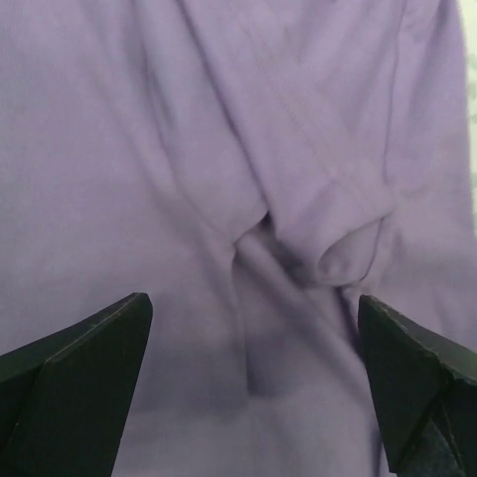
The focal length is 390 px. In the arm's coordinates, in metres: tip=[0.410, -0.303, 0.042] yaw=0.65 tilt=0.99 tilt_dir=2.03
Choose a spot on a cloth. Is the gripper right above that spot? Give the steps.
Cloth: at (251, 163)
Spot straight below the gripper: (238, 303)
Offset right in the picture ≈ 0.004 m
Offset up in the picture ≈ 0.063 m
Picture right, in the arm's axes = (cos(yaw), sin(yaw)) = (cos(0.65), sin(0.65)) = (0.796, 0.605)
Picture up, in the arm's axes = (-sin(yaw), cos(yaw)) = (-0.605, 0.796)
Move = offset right · picture right + offset up · picture up = 0.004 · (0.796, 0.605) + 0.063 · (-0.605, 0.796) = (-0.035, 0.053) m
New position = tip + move = (0.410, -0.303) + (-0.035, 0.053) = (0.375, -0.250) m
Distance to move = √((-0.035)² + 0.053²) = 0.064 m
Lined up (within 0.02 m)? 0.064 ≥ 0.02, so no
